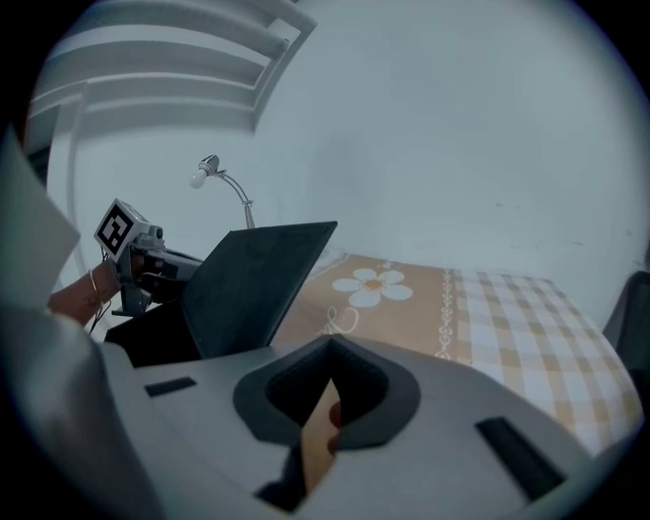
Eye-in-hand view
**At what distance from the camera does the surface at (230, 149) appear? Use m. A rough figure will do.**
0.63 m

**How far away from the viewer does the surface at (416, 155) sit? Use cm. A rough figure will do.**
33 cm

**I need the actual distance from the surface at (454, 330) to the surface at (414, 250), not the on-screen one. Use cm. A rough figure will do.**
28 cm

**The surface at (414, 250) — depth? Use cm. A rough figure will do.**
42 cm

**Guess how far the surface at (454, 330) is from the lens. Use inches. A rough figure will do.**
7 in

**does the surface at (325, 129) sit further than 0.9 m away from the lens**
Nope

